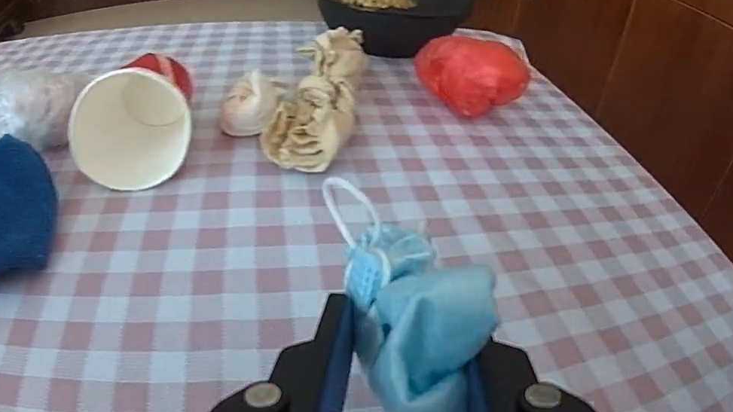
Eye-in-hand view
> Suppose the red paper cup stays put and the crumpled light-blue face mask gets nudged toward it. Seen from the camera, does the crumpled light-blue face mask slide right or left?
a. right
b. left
b
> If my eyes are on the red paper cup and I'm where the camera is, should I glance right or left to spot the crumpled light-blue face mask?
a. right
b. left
a
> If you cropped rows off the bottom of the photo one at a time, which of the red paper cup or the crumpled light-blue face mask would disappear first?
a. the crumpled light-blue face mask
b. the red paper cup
a
